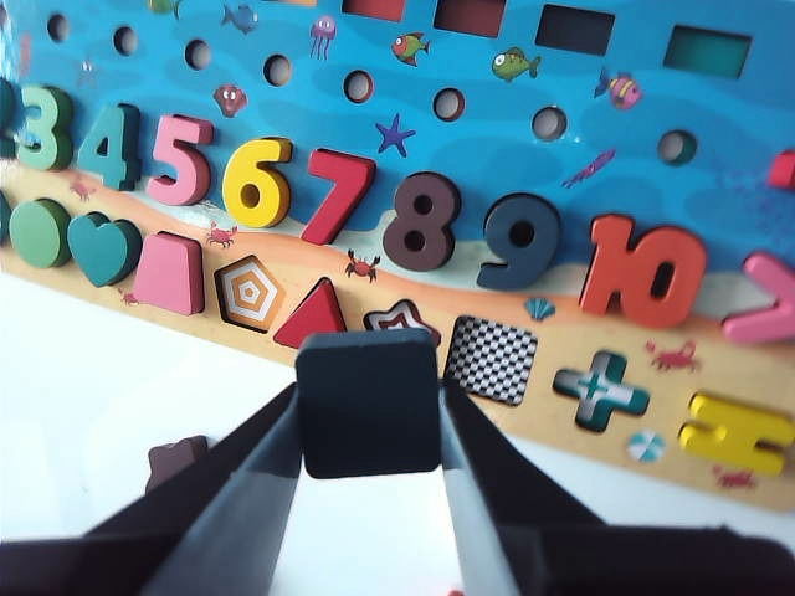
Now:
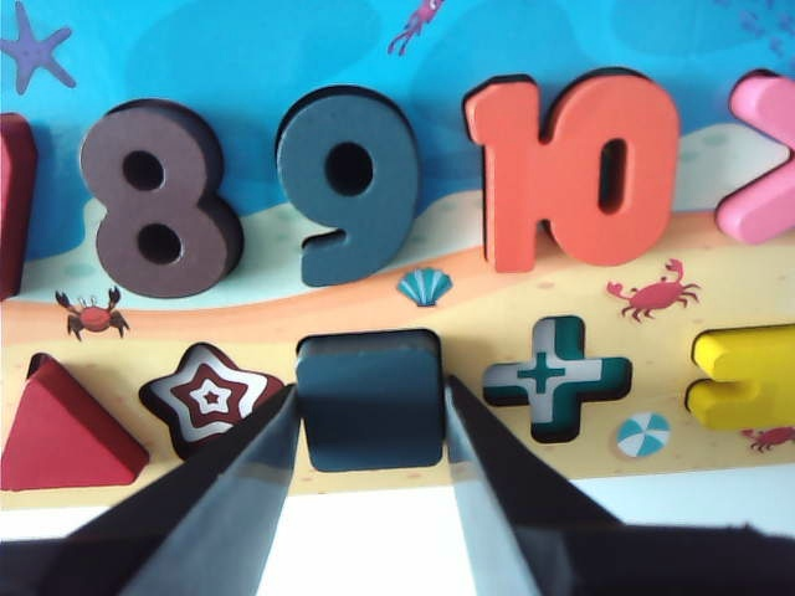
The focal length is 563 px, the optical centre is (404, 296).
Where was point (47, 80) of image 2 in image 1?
[394, 150]
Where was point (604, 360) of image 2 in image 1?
[634, 390]
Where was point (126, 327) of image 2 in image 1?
[374, 278]
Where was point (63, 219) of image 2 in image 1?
[371, 215]
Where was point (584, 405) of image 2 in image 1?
[613, 415]
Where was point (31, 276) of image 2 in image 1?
[341, 237]
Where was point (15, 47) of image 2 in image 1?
[386, 132]
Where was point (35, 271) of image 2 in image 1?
[344, 235]
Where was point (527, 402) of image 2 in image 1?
[578, 401]
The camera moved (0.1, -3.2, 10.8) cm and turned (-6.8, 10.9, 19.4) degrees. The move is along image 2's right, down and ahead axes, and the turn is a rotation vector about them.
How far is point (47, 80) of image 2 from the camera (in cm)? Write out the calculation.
Match in image 1: (394, 150)
Lens distortion: small
Corrected for the turn = (394, 150) rotated by (6.8, -10.9, -19.4) degrees = (221, 103)
Disparity in x = 221 - 47 = 174 px
Pixels from centre = 221 - 404 = -183 px
Depth = (focal length * move right - pixels from centre * move ahead) / disparity = (563 * 0.1 - (-183) * 10.8) / 174 = (56.3 - (-1976.4)) / 174 = 2032.7 / 174 = 11.7 cm
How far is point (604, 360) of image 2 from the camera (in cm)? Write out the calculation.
Match in image 1: (634, 390)
Lens distortion: small
Corrected for the turn = (634, 390) rotated by (6.8, -10.9, -19.4) degrees = (523, 261)
Disparity in y = 261 - 360 = -99 px
Pixels from centre = 261 - 296 = -35 px
Depth = (focal length * move down - pixels from centre * move ahead) / disparity = (563 * (-3.2) - (-35) * 10.8) / (-99) = (-1801.6 - (-378)) / (-99) = -1423.6 / (-99) = 14.4 cm
